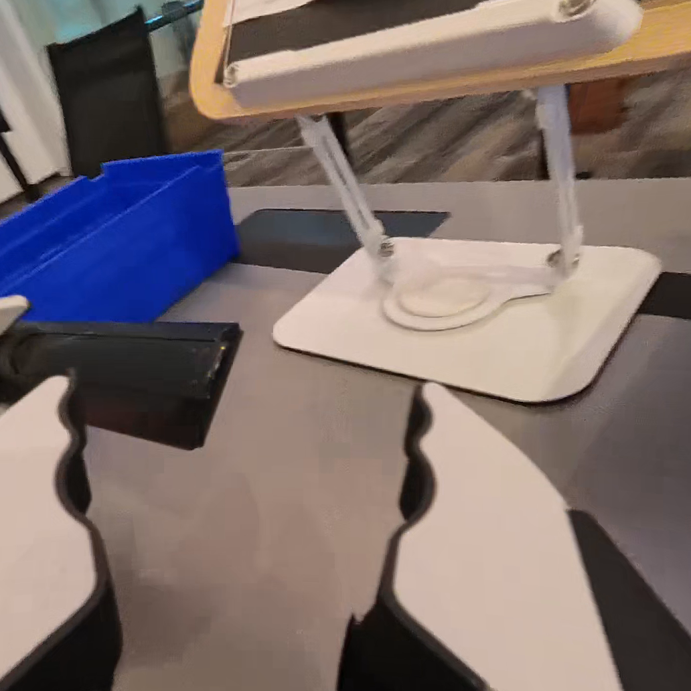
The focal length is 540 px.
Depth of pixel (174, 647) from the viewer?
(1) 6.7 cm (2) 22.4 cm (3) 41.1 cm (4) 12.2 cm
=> 2
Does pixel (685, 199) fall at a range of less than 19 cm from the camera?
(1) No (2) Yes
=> 1
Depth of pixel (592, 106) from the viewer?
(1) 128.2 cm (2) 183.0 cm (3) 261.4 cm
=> 3
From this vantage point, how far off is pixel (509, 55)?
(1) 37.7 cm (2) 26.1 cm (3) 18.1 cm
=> 2
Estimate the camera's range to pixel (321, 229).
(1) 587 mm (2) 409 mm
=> 1
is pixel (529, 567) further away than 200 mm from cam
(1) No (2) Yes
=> 1
